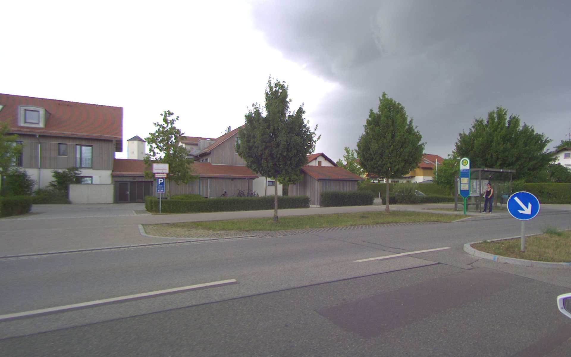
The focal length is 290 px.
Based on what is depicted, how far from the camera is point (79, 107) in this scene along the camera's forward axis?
30770 millimetres

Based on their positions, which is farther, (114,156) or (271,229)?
(114,156)

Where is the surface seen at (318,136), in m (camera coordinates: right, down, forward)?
(1.39, -1.93, 13.41)

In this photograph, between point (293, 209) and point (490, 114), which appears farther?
point (490, 114)

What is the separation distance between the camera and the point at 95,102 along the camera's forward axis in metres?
32.6

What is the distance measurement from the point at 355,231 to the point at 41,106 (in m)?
30.8

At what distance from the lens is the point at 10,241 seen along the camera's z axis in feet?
25.1

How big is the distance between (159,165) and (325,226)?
10.5 meters

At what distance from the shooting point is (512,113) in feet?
68.8

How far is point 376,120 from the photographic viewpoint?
55.9ft

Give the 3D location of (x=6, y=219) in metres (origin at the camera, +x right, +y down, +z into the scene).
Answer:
(-11.68, 1.54, 12.18)

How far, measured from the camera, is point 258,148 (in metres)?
12.5

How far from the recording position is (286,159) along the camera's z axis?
12.8 metres

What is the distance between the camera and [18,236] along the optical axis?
8543 millimetres

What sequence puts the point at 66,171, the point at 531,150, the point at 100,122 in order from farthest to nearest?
the point at 100,122
the point at 66,171
the point at 531,150

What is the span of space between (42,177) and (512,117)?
38.7 metres

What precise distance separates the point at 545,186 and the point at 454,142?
16450 mm

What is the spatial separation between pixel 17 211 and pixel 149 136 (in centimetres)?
768

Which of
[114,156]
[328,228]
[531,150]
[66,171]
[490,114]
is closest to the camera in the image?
[328,228]

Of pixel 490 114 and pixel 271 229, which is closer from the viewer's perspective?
pixel 271 229

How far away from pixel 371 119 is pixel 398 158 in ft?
8.94

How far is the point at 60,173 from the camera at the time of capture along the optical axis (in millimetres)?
24960

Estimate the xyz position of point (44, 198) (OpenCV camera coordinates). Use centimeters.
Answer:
(-2005, 139, 2415)
